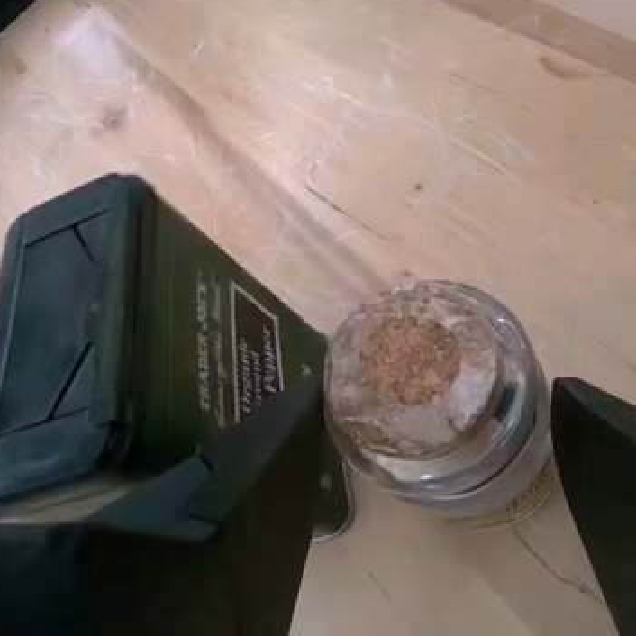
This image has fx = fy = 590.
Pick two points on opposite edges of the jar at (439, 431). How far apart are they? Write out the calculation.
Real size ≈ 4.4 cm
Edge pixels: (429, 281), (445, 518)
Size in the image = √((445 - 429)² + (518 - 281)²) = 238 px
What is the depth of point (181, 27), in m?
0.277
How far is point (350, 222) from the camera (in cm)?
19.0
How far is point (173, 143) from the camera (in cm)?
24.0
